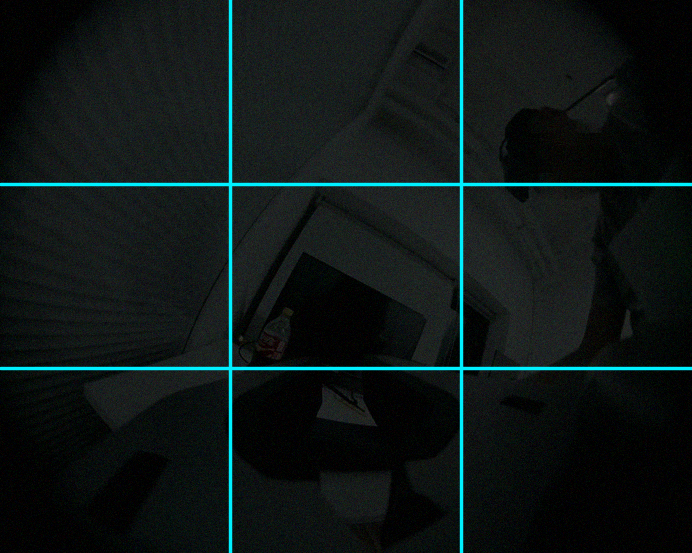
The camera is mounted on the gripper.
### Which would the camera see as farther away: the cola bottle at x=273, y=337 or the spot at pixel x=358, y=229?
spot at pixel x=358, y=229

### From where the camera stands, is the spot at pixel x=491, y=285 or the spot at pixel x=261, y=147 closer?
spot at pixel x=261, y=147

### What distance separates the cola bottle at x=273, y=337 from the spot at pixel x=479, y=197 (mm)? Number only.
2479

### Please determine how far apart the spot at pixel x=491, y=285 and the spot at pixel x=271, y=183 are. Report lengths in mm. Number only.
1853

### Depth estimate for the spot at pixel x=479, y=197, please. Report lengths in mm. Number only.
1551

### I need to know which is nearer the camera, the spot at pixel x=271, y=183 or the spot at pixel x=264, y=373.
spot at pixel x=264, y=373

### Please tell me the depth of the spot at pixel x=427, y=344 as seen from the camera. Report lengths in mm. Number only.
1055

